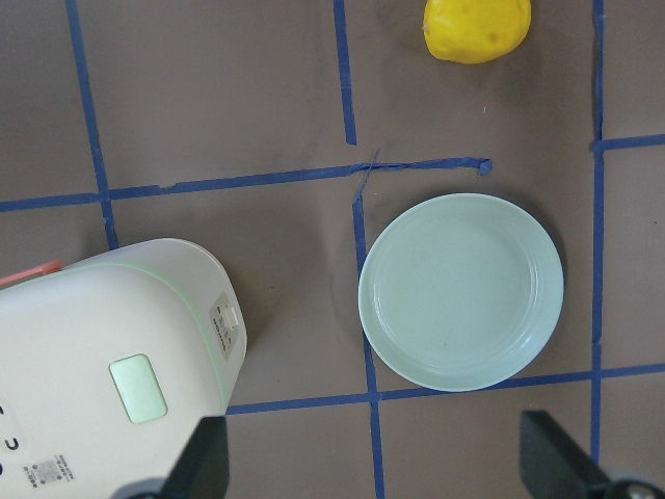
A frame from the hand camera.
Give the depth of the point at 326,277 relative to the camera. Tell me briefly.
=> The estimated depth of the point at 326,277 from the camera is 0.487 m.
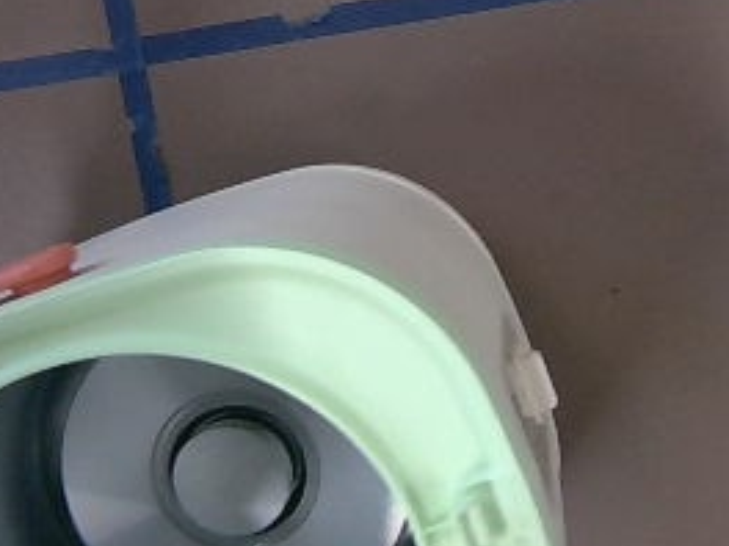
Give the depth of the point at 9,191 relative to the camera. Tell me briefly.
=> The estimated depth of the point at 9,191 from the camera is 0.465 m.
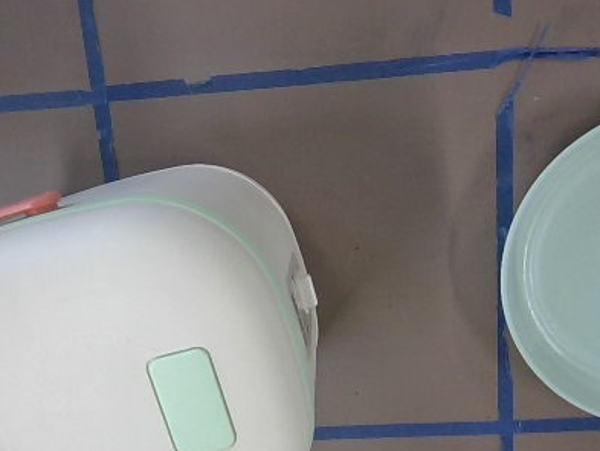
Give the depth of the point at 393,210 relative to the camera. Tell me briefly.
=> The estimated depth of the point at 393,210 from the camera is 0.440 m.
